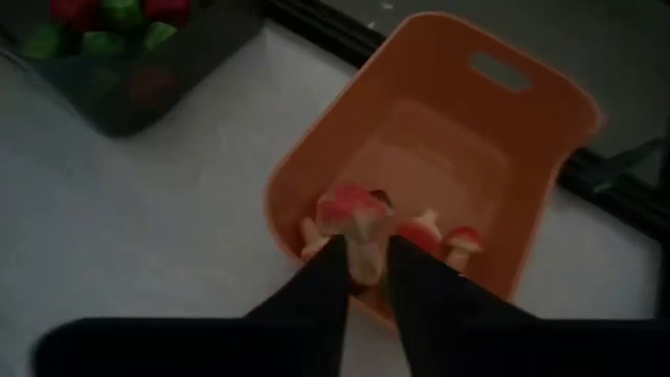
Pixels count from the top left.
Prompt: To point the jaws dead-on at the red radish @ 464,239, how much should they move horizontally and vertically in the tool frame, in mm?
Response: right 73, down 53

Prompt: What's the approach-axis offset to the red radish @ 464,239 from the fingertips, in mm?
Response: 103

